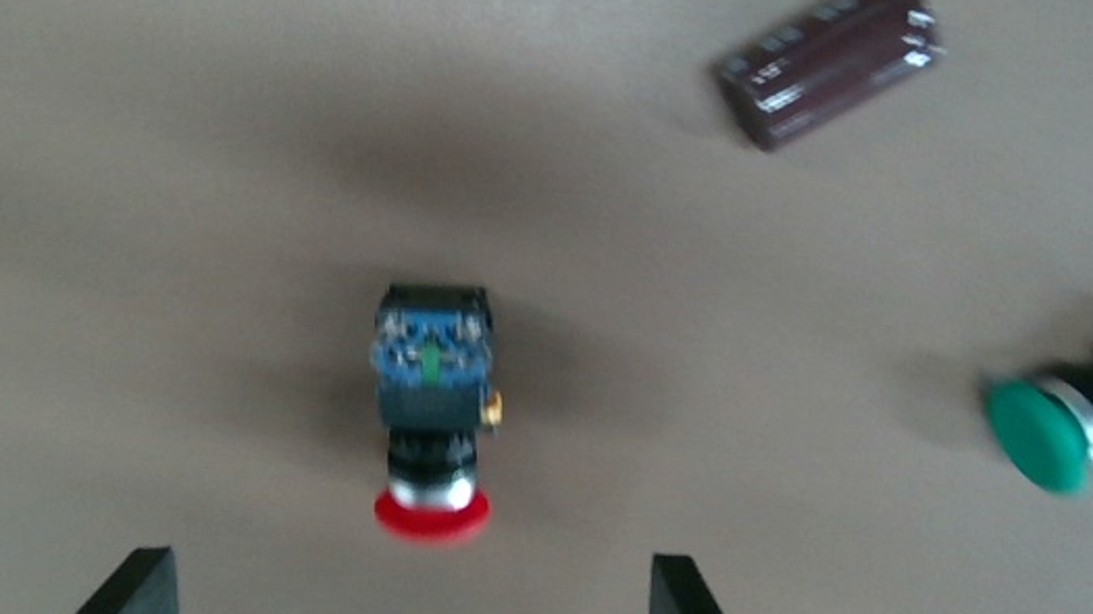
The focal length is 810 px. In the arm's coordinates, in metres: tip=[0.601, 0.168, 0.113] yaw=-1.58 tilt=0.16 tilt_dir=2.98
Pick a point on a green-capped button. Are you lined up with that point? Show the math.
Green-capped button: at (1050, 431)
Going straight down, the gripper lands at: (441, 399)
Offset right in the image ≈ 0.191 m
Offset up in the image ≈ -0.015 m
Image right, in the arm's axes = (cos(yaw), sin(yaw)) = (cos(-1.58), sin(-1.58)) = (-0.009, -1.000)
Image up, in the arm's axes = (-sin(yaw), cos(yaw)) = (1.000, -0.009)
Move = offset right × image right + offset up × image up = 0.191 × (-0.009, -1.000) + (-0.015) × (1.000, -0.009) = (-0.017, -0.191) m
Goal = tip + move = (0.601, 0.168) + (-0.017, -0.191) = (0.584, -0.023) m
Length of the move = √((-0.017)² + (-0.191)²) = 0.192 m
Lined up (within 0.02 m)? 0.192 ≥ 0.02, so no
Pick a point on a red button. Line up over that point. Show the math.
Red button: at (431, 427)
Going straight down, the gripper lands at: (441, 399)
Offset right in the image ≈ -0.003 m
Offset up in the image ≈ -0.009 m
Image right, in the arm's axes = (cos(yaw), sin(yaw)) = (cos(-1.58), sin(-1.58)) = (-0.009, -1.000)
Image up, in the arm's axes = (-sin(yaw), cos(yaw)) = (1.000, -0.009)
Move = offset right × image right + offset up × image up = -0.003 × (-0.009, -1.000) + (-0.009) × (1.000, -0.009) = (-0.009, 0.003) m
Goal = tip + move = (0.601, 0.168) + (-0.009, 0.003) = (0.592, 0.171) m
Length of the move = √((-0.009)² + 0.003²) = 0.009 m
Already lined up (within 0.02 m)? 0.009 < 0.02, so yes
